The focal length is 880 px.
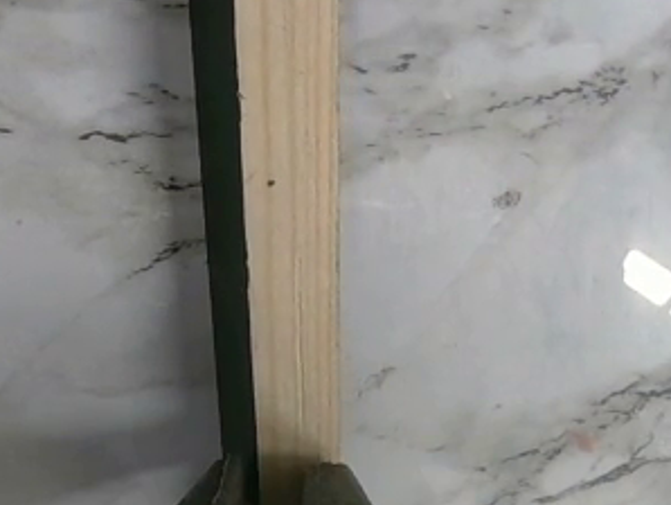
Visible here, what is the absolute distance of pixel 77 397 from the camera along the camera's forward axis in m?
0.144

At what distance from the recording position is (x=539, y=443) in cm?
19.8

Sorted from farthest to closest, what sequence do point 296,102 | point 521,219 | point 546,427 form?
point 546,427
point 521,219
point 296,102

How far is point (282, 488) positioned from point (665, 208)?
10.5 centimetres

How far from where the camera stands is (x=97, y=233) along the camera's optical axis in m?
0.138

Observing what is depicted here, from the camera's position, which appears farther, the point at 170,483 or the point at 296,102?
the point at 170,483

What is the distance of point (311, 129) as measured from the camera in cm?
12.9

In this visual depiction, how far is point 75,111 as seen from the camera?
0.430 ft

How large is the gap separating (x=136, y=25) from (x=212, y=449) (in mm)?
74

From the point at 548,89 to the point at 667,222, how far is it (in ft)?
0.154

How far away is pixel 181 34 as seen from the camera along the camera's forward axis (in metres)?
0.135

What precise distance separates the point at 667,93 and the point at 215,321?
10.1 cm

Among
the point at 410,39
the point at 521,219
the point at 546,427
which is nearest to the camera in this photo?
the point at 410,39

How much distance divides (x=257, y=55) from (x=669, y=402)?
0.144 m

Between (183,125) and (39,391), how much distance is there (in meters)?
0.049

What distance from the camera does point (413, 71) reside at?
0.155m

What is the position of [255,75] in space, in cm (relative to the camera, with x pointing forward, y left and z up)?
(12.4, 1.1, 2.4)

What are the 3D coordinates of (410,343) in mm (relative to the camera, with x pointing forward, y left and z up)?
(172, -15, -18)

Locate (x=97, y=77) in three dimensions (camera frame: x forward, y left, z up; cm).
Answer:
(13.1, 3.4, 2.5)

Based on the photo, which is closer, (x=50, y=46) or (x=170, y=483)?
(x=50, y=46)

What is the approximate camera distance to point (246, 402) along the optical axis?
0.464 feet

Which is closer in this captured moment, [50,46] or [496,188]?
[50,46]

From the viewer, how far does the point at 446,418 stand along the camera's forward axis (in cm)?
18.3
